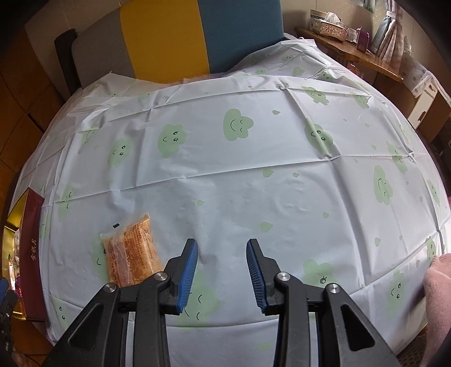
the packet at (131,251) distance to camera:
15cm
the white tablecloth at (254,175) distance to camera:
20cm
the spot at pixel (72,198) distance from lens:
21cm
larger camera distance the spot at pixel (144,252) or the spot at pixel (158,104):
the spot at pixel (158,104)
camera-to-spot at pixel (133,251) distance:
15cm
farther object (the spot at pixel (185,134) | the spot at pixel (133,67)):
the spot at pixel (133,67)
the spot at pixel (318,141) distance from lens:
21cm
